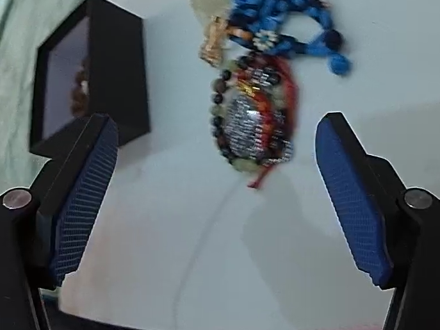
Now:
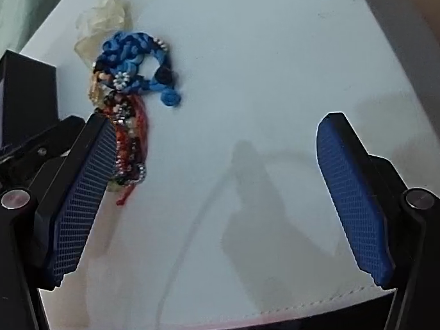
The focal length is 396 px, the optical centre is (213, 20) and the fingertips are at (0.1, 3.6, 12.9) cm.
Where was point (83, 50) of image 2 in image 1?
[201, 1]
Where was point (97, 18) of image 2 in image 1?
out of view
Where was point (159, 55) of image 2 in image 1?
[322, 14]
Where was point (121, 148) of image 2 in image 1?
[262, 121]
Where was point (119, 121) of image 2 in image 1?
[259, 88]
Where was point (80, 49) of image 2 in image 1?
out of view
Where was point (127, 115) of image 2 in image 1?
[273, 81]
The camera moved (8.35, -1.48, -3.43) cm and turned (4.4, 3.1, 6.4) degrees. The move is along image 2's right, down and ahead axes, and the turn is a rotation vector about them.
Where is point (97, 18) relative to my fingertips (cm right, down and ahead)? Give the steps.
Match in image 1: out of view, so can't triangulate
Depth by eye ≈ 30.3 cm
Right of the camera ≈ -9.2 cm
Down from the camera ≈ -0.2 cm
Offset = (right, down, depth) − fingertips = (-9.2, -0.2, 30.3) − (0.1, 3.6, 12.9) = (-9.3, -3.8, 17.4) cm
If I closed now, would that point be between the fingertips? no
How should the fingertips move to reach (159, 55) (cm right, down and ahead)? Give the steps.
Match in image 1: (322, 14)
Lens distortion: small
Without the rotation = (322, 14) rotated by (-4.4, -3.1, -6.4) degrees = (300, 33)
Parallax in x = 300 − 159 = 141 px
Pixels from centre = 300 − 213 = 87 px
Depth = (focal length × move right − pixels from centre × move ahead) ÷ parallax = (396 × 8.35 − 87 × (-3.43)) ÷ 141 = (3306.6 − (-298.41)) ÷ 141 = 3605.01 ÷ 141 = 25.6 cm
Right of the camera = (x − centre x) × depth ÷ focal length = (159 − 213) × 25.6 ÷ 396 = -3.5 cm
Down from the camera = (y − centre y) × depth ÷ focal length = (55 − 20) × 25.6 ÷ 396 = 2.3 cm
Offset = (right, down, depth) − fingertips = (-3.5, 2.3, 25.6) − (0.1, 3.6, 12.9) = (-3.6, -1.3, 12.7) cm
If I closed now, would that point be between the fingertips? no
